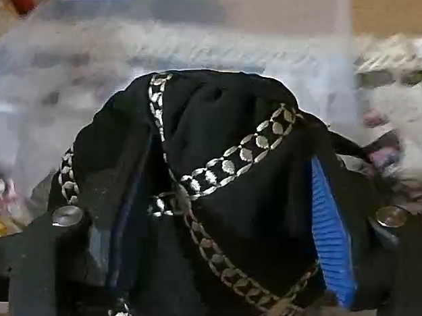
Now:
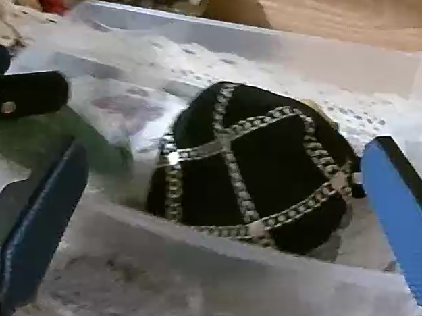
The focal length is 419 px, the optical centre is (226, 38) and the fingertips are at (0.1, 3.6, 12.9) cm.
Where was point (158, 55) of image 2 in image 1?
[120, 36]
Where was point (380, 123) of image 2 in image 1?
[319, 64]
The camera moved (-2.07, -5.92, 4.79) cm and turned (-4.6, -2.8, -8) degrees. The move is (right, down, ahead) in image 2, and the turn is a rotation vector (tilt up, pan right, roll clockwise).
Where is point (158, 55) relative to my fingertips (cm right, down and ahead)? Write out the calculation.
Same point in image 1: (120, 36)
Lens distortion: small
With the camera's turn undone = (120, 36) rotated by (4.6, 2.8, 8) degrees = (145, -11)
Parallax in y = -11 - 55 = -66 px
Pixels from centre = -11 - 38 = -49 px
Depth = (focal length * move down - pixels from centre * move ahead) / parallax = (419 * (-5.92) - (-49) * 4.79) / (-66) = (-2480.48 - (-234.71)) / (-66) = -2245.77 / (-66) = 34.0 cm
Right of the camera = (x - centre x) * depth / focal length = (158 - 226) * 34.0 / 419 = -5.5 cm
Down from the camera = (y - centre y) * depth / focal length = (55 - 38) * 34.0 / 419 = 1.4 cm
From the fingertips = (right, down, depth) - fingertips = (-5.5, 1.4, 34.0) - (0.1, 3.6, 12.9) = (-5.6, -2.2, 21.1) cm
Between the fingers? no
